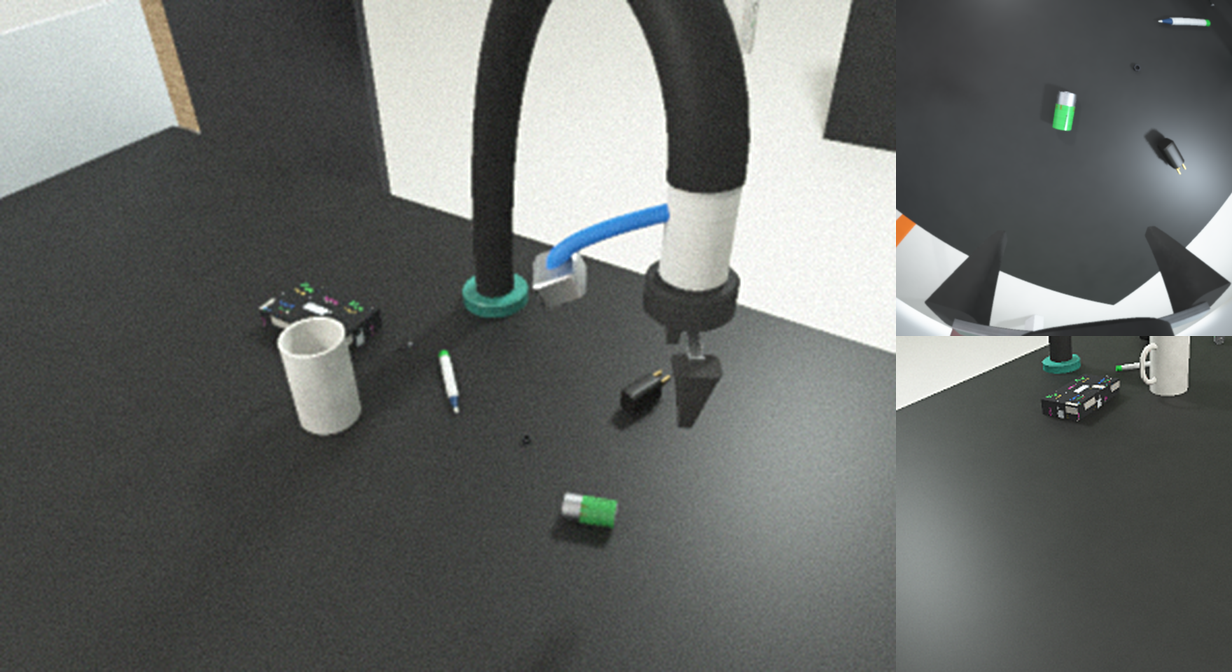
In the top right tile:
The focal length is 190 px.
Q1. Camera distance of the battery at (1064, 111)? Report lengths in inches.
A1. About 9.5 in.

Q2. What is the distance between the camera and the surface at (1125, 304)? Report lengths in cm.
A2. 168.4 cm.

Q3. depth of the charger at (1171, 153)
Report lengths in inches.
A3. Maybe 10.3 in.

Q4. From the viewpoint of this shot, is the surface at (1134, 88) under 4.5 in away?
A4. no

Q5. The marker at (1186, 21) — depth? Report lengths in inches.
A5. About 7.7 in from the camera.

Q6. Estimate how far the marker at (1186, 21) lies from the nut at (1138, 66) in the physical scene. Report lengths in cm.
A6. Around 12.7 cm, point to point.

